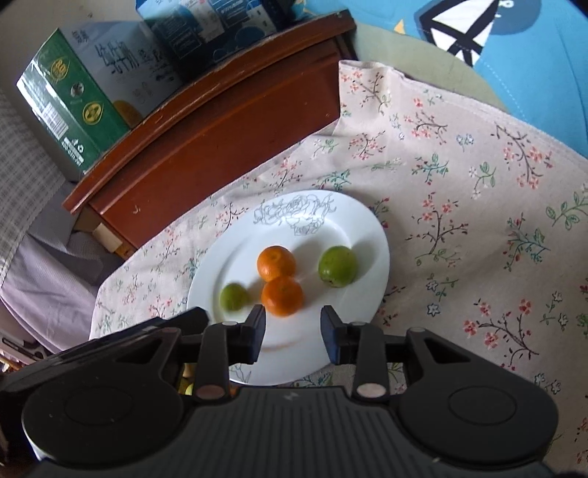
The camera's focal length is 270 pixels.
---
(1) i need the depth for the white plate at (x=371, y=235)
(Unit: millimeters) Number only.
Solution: 221
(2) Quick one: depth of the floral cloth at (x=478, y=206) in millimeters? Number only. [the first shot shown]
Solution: 195
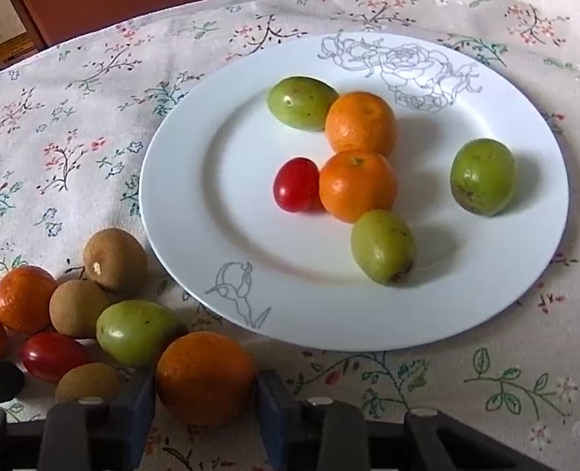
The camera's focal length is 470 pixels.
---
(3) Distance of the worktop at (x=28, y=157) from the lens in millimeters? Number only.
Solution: 280
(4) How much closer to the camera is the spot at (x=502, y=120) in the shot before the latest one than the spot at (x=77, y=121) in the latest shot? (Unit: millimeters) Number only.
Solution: 162
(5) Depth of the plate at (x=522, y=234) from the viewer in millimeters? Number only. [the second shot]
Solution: 178
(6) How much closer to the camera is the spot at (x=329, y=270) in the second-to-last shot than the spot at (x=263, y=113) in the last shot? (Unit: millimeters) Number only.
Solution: 52
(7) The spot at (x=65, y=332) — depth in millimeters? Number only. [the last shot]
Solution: 175
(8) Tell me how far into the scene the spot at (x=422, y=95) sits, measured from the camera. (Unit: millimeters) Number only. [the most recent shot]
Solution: 248
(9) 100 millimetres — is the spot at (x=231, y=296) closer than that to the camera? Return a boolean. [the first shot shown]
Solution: False
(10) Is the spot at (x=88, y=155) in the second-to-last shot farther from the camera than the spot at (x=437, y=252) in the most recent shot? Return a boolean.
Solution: True
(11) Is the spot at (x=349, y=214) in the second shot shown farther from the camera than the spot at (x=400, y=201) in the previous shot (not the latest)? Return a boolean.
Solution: False
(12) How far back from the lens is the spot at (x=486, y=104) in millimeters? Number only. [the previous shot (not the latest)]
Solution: 140
